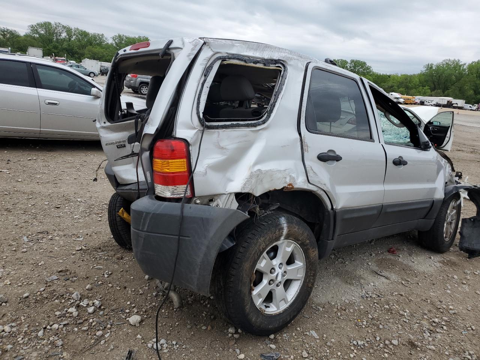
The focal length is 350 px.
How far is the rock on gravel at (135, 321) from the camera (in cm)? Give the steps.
Edges: (127, 319), (141, 319)
Physical size: about 9.5 cm
Apparent size = 141 - 127 = 14 px
Distance from the camera = focal length * physical size / apparent size = 350 * 9.5 / 14 = 237.5 cm
